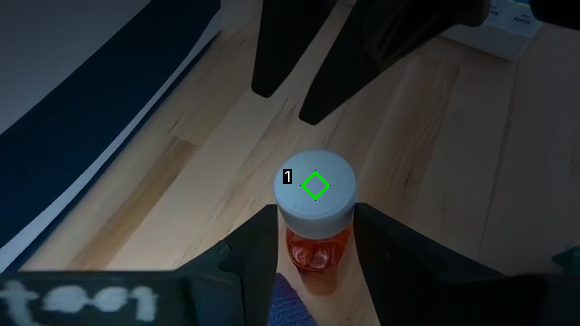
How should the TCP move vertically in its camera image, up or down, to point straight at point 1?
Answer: Needs to go up.
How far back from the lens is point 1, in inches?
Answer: Around 4.1 in.
